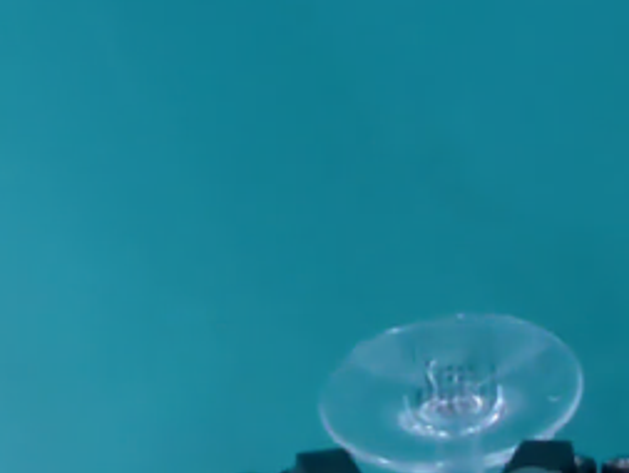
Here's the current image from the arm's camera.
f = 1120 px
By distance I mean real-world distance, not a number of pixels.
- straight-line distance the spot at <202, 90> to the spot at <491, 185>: 119 mm
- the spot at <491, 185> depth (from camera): 425 mm
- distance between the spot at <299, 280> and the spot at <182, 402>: 64 mm
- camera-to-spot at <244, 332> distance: 440 mm
